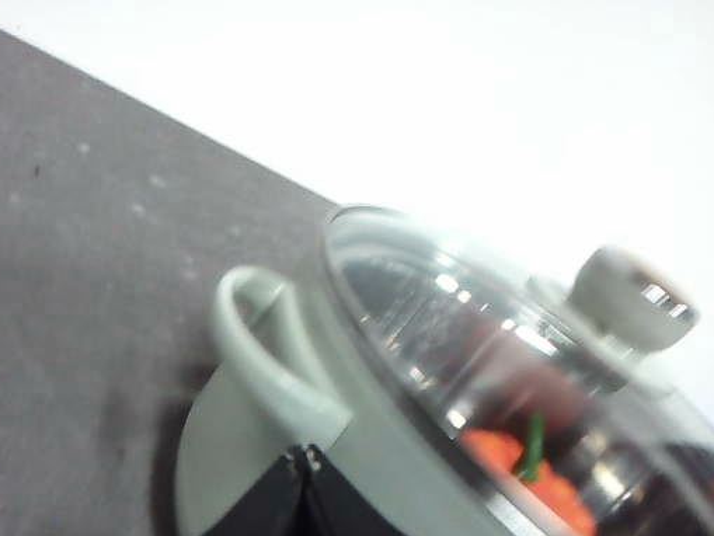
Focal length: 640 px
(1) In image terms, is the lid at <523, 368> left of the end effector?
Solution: no
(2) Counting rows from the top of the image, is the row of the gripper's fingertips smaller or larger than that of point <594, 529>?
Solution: smaller
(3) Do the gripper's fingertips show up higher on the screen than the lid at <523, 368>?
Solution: no
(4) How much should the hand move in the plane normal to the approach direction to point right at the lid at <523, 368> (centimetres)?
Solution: 11.2 cm right / 5.5 cm down
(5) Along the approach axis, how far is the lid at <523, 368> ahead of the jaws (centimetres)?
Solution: 18.1 cm
